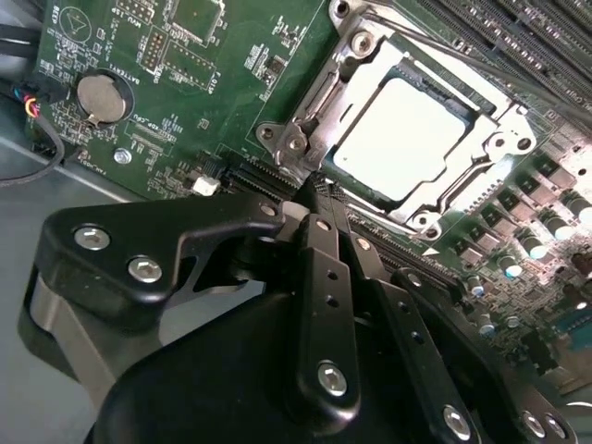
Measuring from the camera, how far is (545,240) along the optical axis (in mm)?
178

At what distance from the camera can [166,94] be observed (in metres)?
0.15

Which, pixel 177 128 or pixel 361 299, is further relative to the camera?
pixel 177 128

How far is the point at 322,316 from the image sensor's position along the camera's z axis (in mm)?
76

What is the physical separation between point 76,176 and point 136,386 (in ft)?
0.48

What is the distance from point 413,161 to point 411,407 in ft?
0.36

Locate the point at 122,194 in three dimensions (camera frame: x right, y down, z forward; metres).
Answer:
(-0.084, -0.012, 0.178)

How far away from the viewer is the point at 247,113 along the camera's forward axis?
0.511 ft

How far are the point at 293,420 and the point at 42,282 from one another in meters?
0.05

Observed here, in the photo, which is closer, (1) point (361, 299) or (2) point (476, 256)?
(1) point (361, 299)

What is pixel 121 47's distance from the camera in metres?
0.14

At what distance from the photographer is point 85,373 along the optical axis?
65mm

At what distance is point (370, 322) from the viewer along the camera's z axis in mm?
93

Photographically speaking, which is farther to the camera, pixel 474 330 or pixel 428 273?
pixel 428 273

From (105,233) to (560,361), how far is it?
23.5cm

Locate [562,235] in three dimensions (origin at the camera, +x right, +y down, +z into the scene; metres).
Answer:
(0.124, 0.007, 0.168)

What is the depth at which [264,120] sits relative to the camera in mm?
157

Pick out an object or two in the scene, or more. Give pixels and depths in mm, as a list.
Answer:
- lowered cpu cover (450,178): 159 mm
